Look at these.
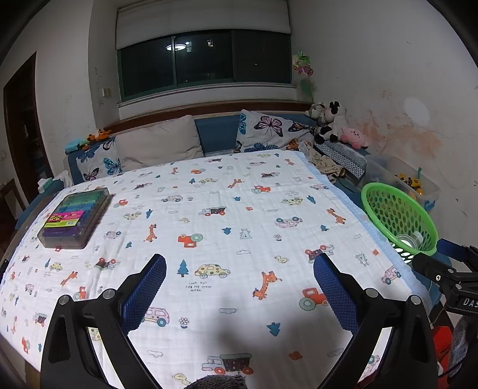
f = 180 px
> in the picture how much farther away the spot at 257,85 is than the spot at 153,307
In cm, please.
about 153.6 cm
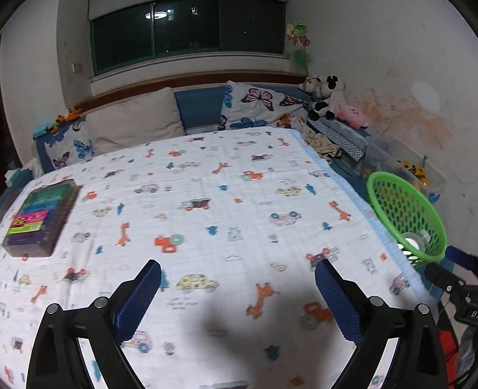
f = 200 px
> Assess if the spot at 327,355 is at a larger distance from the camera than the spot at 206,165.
no
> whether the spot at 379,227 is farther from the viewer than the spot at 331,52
no
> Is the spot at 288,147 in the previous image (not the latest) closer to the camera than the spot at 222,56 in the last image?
yes
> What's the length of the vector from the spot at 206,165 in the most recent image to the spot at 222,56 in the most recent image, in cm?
about 172.3 cm
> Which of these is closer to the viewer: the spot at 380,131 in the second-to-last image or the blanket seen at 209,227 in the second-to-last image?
the blanket seen at 209,227 in the second-to-last image
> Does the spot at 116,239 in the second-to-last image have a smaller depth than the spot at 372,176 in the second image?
yes
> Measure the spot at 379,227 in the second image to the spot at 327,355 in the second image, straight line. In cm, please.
about 24.3 cm
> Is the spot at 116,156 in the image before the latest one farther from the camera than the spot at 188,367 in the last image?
yes
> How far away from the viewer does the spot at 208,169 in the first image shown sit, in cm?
about 55.7 cm
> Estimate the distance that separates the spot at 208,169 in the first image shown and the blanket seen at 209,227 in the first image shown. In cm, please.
about 26.8 cm
